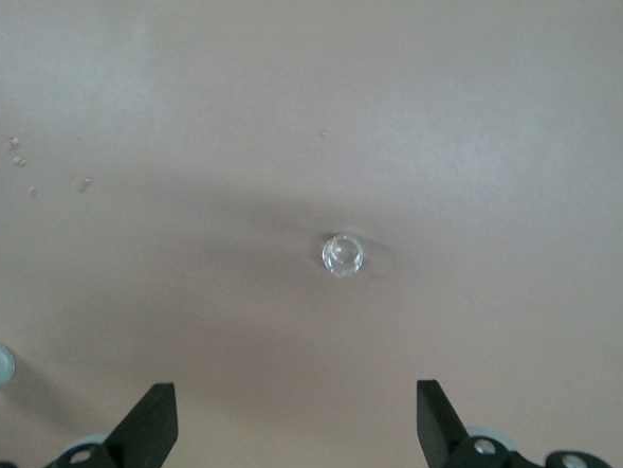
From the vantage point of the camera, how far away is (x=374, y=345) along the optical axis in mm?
588

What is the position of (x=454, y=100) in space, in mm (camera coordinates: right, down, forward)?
(185, -174, 525)

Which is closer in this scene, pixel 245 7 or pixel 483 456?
pixel 483 456

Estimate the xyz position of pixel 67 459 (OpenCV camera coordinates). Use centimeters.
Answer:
(-6.1, 5.6, 10.3)

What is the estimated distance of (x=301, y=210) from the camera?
579mm

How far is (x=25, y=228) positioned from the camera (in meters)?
0.659

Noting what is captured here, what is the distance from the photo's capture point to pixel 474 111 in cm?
52.3

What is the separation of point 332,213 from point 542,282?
298 mm

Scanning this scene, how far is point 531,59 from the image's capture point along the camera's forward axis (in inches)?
19.78

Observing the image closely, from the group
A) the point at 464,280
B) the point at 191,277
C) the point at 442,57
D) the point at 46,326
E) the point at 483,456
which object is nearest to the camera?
the point at 483,456

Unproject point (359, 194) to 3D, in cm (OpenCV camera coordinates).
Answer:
(6.6, -5.5, 56.2)

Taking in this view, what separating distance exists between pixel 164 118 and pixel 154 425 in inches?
21.28

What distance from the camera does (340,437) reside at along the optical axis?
617 millimetres

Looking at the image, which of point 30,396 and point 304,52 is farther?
point 30,396

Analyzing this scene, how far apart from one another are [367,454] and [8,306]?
626mm

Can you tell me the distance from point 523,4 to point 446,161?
0.685 feet

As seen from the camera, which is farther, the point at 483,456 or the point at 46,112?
the point at 46,112

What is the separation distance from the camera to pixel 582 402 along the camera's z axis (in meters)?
0.548

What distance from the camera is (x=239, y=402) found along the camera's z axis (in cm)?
63.8

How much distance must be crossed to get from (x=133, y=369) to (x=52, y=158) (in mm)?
351

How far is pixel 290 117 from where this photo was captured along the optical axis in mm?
564

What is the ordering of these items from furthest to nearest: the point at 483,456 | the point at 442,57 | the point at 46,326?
the point at 46,326 → the point at 442,57 → the point at 483,456
